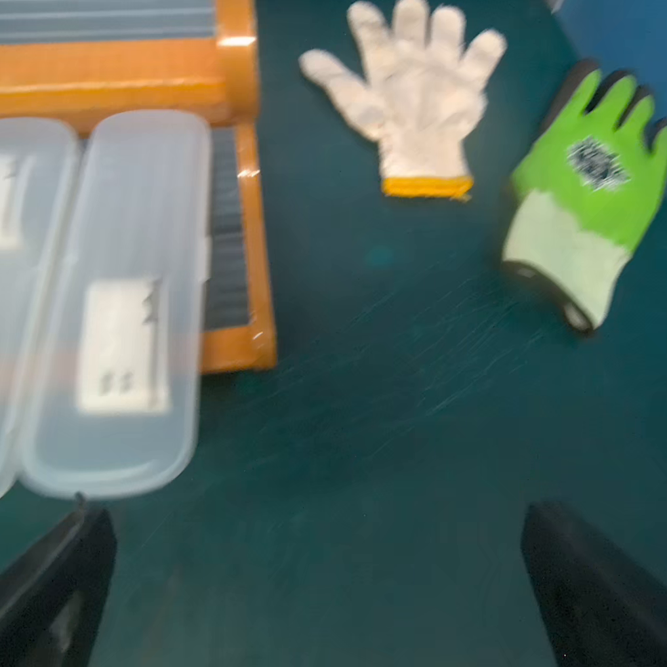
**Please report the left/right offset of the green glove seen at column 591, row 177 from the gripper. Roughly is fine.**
Right 203 mm.

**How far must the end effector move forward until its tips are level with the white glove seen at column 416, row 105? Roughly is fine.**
332 mm.

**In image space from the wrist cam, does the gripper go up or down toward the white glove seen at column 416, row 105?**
Up.

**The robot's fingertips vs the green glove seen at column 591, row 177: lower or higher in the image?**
Lower.

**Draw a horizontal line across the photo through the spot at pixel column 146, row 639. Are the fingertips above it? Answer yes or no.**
Yes.

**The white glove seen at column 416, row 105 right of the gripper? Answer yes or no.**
Yes.

